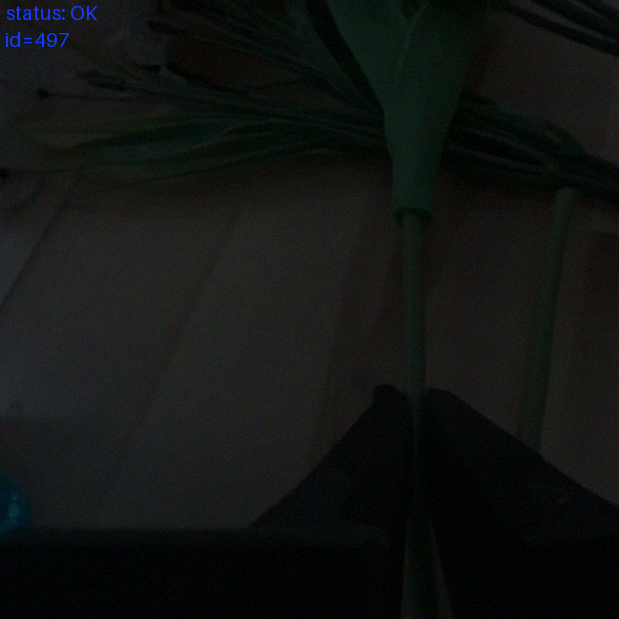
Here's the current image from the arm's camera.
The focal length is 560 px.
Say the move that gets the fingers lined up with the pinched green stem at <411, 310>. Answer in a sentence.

You'd go 1 millimetre left and 17 millimetres up.

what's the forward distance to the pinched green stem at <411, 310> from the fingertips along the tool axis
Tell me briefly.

10 millimetres.

